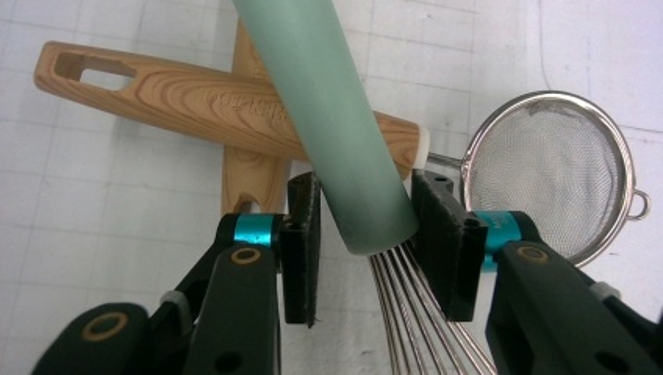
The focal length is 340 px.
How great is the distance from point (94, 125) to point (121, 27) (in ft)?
0.137

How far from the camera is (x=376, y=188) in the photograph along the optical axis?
0.285ft

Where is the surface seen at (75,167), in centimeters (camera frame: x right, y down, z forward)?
(-9.8, -0.7, 12.9)

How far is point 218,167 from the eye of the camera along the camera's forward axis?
134 millimetres

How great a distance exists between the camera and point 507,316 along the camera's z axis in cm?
6.7

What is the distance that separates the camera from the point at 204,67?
106 millimetres

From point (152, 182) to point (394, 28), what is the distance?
120mm

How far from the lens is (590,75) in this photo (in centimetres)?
15.8

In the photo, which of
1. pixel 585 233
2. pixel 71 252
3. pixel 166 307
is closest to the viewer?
pixel 166 307

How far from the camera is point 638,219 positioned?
150 millimetres

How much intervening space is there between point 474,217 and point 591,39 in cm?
14.6

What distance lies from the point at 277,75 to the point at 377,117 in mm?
41

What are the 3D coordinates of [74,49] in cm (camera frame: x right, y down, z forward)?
(-7.7, -4.1, 10.0)

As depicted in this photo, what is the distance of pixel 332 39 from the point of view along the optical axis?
7.9 cm

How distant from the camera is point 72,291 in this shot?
124 millimetres

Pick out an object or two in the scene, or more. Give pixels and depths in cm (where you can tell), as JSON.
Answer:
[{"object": "round fine-mesh strainer", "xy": [548, 177]}, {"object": "whisk", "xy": [336, 124], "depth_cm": 8.2}]

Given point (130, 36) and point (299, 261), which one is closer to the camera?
point (299, 261)

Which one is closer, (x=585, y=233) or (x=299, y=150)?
(x=299, y=150)
